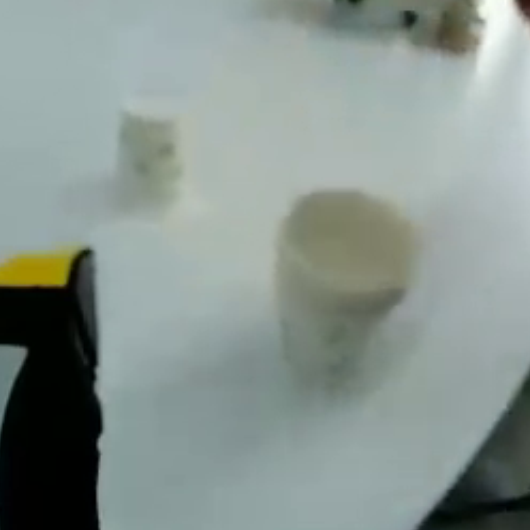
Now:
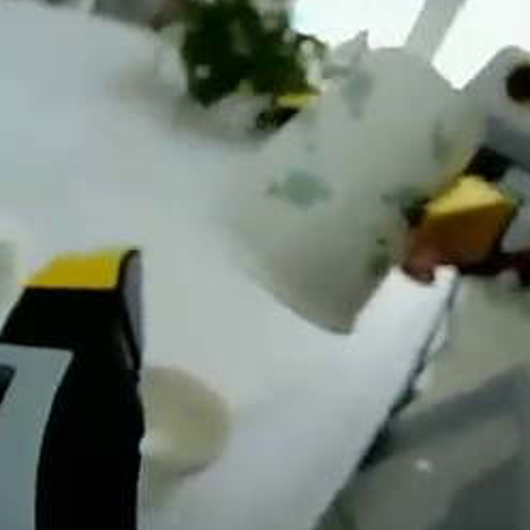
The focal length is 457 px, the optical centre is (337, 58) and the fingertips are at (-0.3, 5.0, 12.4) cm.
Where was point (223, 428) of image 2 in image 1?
[411, 246]
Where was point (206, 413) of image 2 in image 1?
[389, 226]
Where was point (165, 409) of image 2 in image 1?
[344, 233]
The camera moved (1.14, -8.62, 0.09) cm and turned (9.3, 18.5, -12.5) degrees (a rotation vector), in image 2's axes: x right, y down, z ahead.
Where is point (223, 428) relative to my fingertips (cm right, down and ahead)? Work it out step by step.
Match in image 1: (411, 246)
Lens distortion: too large to triangulate
Depth ≈ 19.3 cm
Right of the camera ≈ -6.6 cm
Down from the camera ≈ 21.4 cm
From the fingertips = (right, down, depth) - fingertips = (-6.6, 21.4, 19.3) - (-0.3, 5.0, 12.4) = (-6.3, 16.4, 6.9) cm
Between the fingers? no
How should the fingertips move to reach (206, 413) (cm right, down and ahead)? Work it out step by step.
Match in image 1: (389, 226)
Lens distortion: too large to triangulate
Depth ≈ 20.1 cm
Right of the camera ≈ -7.8 cm
Down from the camera ≈ 21.0 cm
From the fingertips = (right, down, depth) - fingertips = (-7.8, 21.0, 20.1) - (-0.3, 5.0, 12.4) = (-7.5, 16.0, 7.7) cm
Between the fingers? no
